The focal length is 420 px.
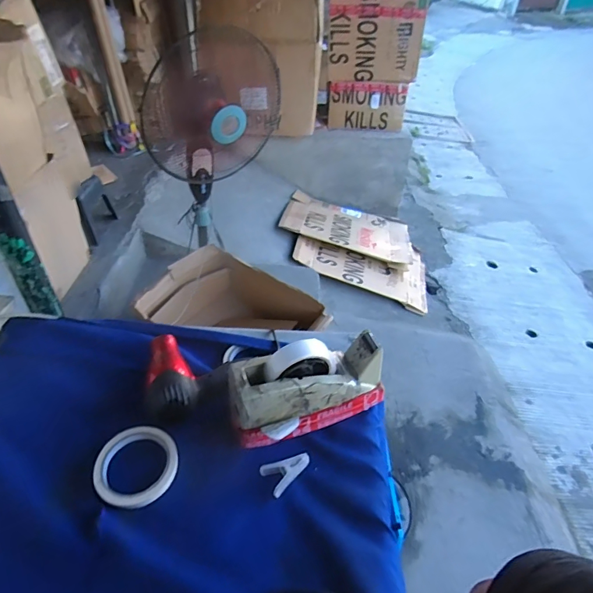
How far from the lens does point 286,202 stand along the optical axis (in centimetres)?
253.7

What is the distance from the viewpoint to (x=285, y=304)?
4.624ft

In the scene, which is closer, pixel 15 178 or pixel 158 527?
pixel 158 527

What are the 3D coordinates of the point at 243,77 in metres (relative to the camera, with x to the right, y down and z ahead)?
(-0.285, -1.172, 2.259)

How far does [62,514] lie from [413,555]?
1.171m

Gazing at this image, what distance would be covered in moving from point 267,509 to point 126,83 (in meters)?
2.245

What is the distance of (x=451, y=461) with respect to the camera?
4.894 ft

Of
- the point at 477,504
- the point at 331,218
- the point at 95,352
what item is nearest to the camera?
the point at 95,352

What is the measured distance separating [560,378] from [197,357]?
187.1 cm

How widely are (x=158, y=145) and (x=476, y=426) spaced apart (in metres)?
1.990

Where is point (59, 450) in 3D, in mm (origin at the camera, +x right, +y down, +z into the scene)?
(-293, 191, 523)

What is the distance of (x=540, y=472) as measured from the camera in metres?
1.590

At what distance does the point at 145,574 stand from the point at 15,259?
1.597 ft

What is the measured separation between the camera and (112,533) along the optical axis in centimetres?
46.5

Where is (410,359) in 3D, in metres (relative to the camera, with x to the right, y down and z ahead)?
(0.460, 0.255, 1.705)

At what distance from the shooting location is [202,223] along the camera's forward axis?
144.4cm

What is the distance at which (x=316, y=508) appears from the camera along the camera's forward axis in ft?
1.614

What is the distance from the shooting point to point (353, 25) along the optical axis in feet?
7.304

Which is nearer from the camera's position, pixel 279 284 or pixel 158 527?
pixel 158 527

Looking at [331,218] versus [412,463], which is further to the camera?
[331,218]

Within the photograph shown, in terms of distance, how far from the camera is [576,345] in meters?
2.033

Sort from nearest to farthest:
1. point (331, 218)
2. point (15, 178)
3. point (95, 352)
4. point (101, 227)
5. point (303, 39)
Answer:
point (95, 352) → point (15, 178) → point (101, 227) → point (303, 39) → point (331, 218)

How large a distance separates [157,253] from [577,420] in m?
1.939
